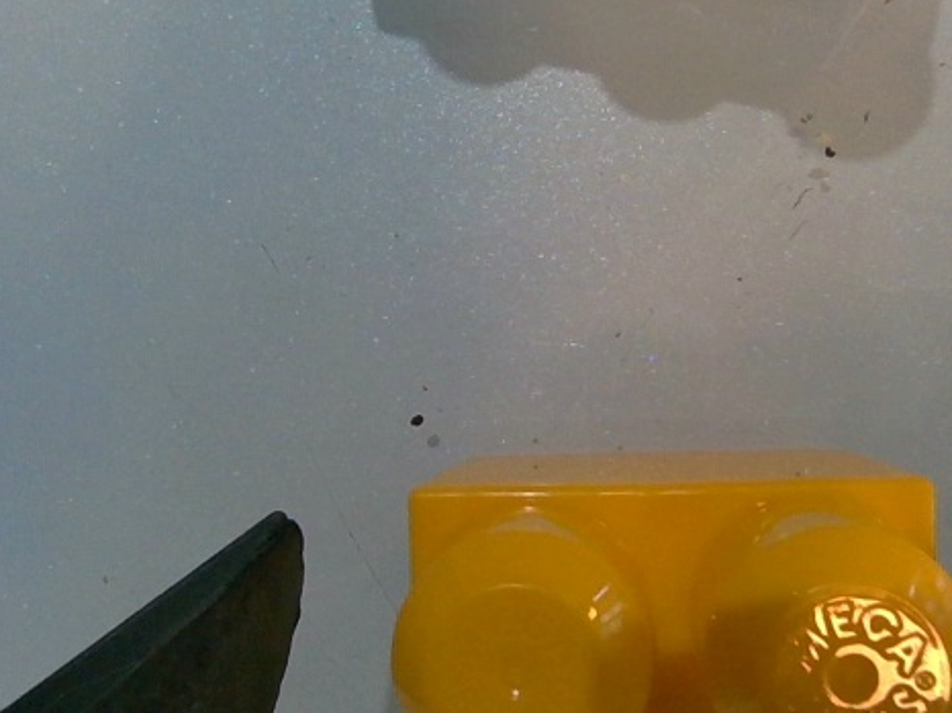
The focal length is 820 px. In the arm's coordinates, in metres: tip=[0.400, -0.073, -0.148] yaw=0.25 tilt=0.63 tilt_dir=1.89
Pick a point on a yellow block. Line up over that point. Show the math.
Yellow block: at (669, 615)
Spot straight below the gripper: (628, 548)
Offset right in the image ≈ 0.004 m
Offset up in the image ≈ -0.006 m
Image right, in the arm's axes = (cos(yaw), sin(yaw)) = (cos(0.25), sin(0.25)) = (0.969, 0.247)
Image up, in the arm's axes = (-sin(yaw), cos(yaw)) = (-0.247, 0.969)
Move = offset right × image right + offset up × image up = 0.004 × (0.969, 0.247) + (-0.006) × (-0.247, 0.969) = (0.005, -0.005) m
Goal = tip + move = (0.400, -0.073) + (0.005, -0.005) = (0.405, -0.078) m
Length of the move = √(0.005² + (-0.005)²) = 0.007 m
Lined up before the move (within 0.02 m)? 0.007 < 0.02, so yes
